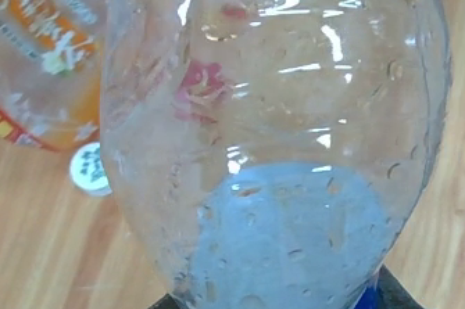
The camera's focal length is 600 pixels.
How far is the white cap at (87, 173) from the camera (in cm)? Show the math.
Real span ≈ 2.8 cm
Edge pixels: (82, 149), (93, 195)
Apparent span = √((93 − 82)² + (195 − 149)²) = 47 px
Distance = focal length × real span / apparent span = 600 × 2.8 / 47 = 35.7 cm
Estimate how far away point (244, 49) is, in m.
0.072
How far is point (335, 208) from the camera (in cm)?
7.3
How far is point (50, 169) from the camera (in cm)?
35.7
